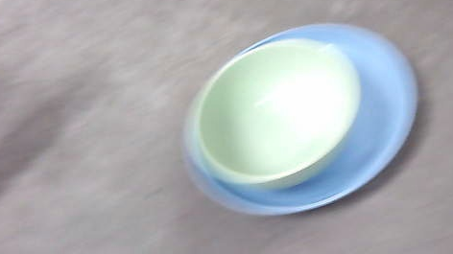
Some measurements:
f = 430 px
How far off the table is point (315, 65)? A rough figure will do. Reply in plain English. Its height is 46 mm.
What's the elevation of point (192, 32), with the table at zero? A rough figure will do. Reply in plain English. It's 0 mm up.
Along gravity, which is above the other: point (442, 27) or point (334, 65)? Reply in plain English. It's point (334, 65).
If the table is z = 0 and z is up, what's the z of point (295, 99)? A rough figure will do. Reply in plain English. It's 17 mm up.
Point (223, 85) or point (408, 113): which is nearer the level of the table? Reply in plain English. It's point (408, 113).
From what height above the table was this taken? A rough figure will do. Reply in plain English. It's 317 mm up.
